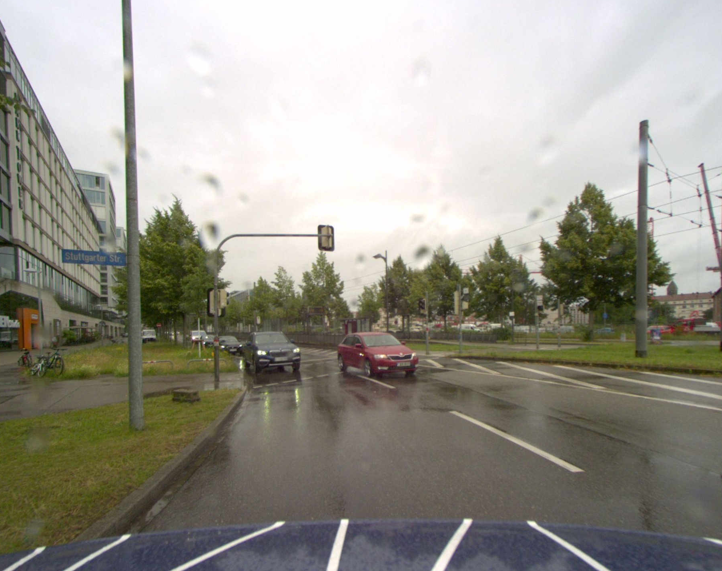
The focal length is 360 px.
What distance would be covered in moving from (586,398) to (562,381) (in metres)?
2.30

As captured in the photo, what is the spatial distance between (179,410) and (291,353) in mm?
6703

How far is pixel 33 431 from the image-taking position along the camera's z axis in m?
5.94

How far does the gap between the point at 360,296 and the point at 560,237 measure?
23107 millimetres

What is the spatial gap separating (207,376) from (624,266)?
35219mm

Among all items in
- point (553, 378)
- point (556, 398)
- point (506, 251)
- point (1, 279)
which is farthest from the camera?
point (506, 251)

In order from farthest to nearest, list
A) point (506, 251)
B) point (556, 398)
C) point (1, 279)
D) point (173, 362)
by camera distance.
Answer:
point (506, 251) > point (1, 279) > point (173, 362) > point (556, 398)

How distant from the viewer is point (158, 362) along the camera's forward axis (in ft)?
52.2

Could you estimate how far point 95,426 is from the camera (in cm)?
629

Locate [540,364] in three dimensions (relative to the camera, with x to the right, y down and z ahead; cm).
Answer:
(662, 296, 1350)

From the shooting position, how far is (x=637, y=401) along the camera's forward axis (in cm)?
710

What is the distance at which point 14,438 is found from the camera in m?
5.54

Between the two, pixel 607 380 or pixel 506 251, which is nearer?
pixel 607 380

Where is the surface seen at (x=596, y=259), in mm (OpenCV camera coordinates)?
(20486, -2040, 33444)

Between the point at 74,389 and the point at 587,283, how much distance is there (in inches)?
1501

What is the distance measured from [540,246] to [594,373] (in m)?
30.1

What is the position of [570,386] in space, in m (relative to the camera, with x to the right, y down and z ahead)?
(5.20, 2.54, 9.05)

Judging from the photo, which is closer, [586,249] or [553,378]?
[553,378]

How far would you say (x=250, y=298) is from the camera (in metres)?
58.6

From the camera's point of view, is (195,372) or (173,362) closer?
(195,372)

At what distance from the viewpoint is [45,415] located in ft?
23.3

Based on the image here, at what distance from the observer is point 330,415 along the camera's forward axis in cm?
715

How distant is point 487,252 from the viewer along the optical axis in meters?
45.4
